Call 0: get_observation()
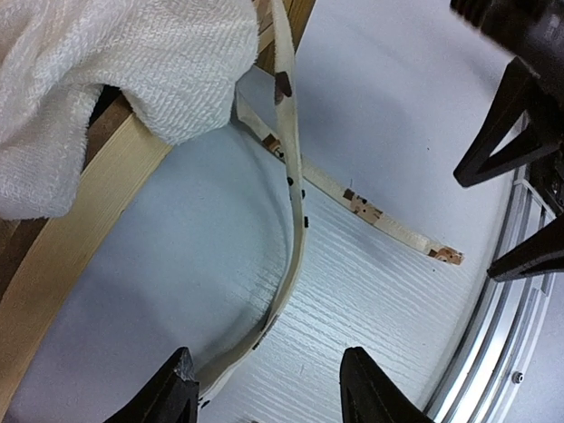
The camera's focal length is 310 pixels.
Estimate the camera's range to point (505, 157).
I'd estimate 156 mm.
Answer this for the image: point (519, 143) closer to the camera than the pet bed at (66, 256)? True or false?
False
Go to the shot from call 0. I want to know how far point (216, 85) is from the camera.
Roughly 88 mm.
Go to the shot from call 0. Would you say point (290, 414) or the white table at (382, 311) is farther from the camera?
I'd go with the white table at (382, 311).
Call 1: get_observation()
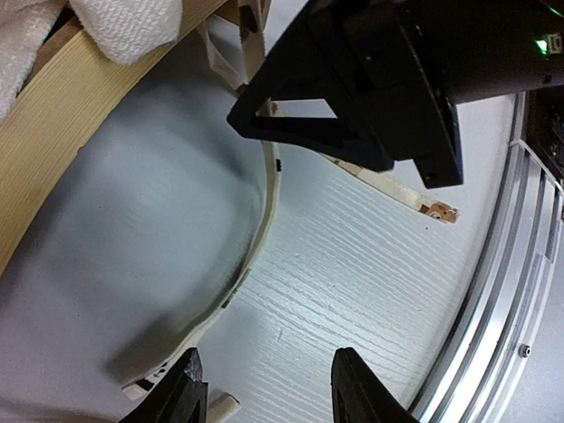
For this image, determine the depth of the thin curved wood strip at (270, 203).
About 175 mm.
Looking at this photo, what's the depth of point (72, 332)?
139 mm or so.
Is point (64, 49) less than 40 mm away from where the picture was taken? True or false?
False
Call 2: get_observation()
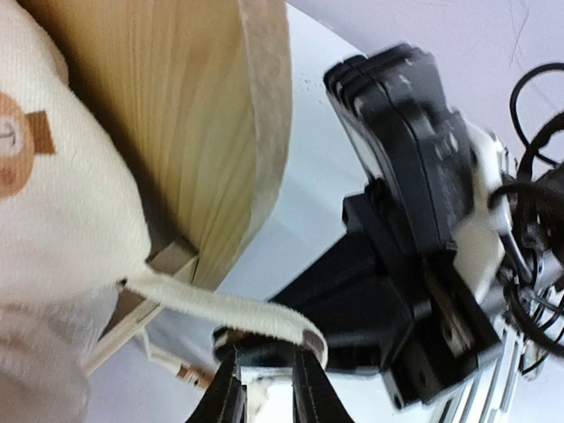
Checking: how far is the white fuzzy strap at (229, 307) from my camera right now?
It's about 84 mm away.
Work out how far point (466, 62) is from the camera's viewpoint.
Close to 360 mm.
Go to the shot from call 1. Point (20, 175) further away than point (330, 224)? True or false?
False
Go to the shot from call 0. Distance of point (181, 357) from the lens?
Looks like 82 mm.
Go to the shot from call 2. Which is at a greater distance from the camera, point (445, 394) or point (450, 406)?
It's point (450, 406).
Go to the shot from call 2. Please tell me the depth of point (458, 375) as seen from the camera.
I'd say 85 mm.
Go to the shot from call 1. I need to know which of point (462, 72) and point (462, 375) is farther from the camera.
That would be point (462, 375).
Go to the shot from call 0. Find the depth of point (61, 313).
Maybe 152 mm.
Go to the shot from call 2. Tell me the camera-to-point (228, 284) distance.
It's roughly 202 mm from the lens.
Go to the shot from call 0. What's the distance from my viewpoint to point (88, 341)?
The depth is 152 mm.
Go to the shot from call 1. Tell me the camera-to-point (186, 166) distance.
About 172 mm from the camera.
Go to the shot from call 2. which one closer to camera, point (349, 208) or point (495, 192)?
Point (495, 192) is in front.
